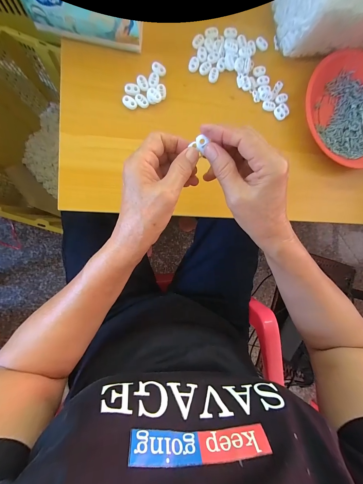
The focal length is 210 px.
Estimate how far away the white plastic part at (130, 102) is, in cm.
31.3
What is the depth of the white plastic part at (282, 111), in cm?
35.7
